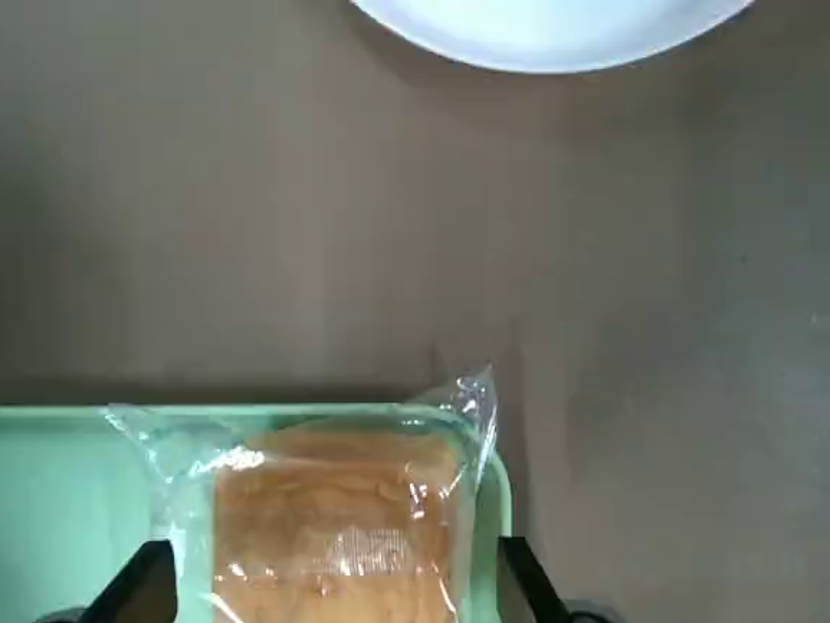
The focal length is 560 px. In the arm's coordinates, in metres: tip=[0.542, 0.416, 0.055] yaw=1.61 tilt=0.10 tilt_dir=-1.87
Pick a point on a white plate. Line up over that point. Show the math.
White plate: pixel (547, 36)
Going straight down, the gripper lands at: (342, 538)
Gap right in the image ≈ 0.064 m
Gap up in the image ≈ 0.153 m
Image right, in the arm's axes = (cos(yaw), sin(yaw)) = (cos(1.61), sin(1.61)) = (-0.039, 0.999)
Image up, in the arm's axes = (-sin(yaw), cos(yaw)) = (-0.999, -0.039)
Move = gap right × image right + gap up × image up = 0.064 × (-0.039, 0.999) + 0.153 × (-0.999, -0.039) = (-0.155, 0.058) m
Goal = tip + move = (0.542, 0.416) + (-0.155, 0.058) = (0.387, 0.474) m
Length of the move = √((-0.155)² + 0.058²) = 0.165 m
Lined up to begin with (within 0.02 m)? 0.165 ≥ 0.02, so no
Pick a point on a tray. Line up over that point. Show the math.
Tray: pixel (29, 497)
Going straight down, the gripper lands at: (342, 538)
Gap right in the image ≈ -0.128 m
Gap up in the image ≈ -0.006 m (as if seen from straight overhead; perspective puts the point's pixel above the landing spot)
Image right, in the arm's axes = (cos(yaw), sin(yaw)) = (cos(1.61), sin(1.61)) = (-0.039, 0.999)
Image up, in the arm's axes = (-sin(yaw), cos(yaw)) = (-0.999, -0.039)
Move = gap right × image right + gap up × image up = -0.128 × (-0.039, 0.999) + (-0.006) × (-0.999, -0.039) = (0.011, -0.128) m
Goal = tip + move = (0.542, 0.416) + (0.011, -0.128) = (0.553, 0.288) m
Length of the move = √(0.011² + (-0.128)²) = 0.128 m
Lined up to begin with (within 0.02 m)? 0.128 ≥ 0.02, so no
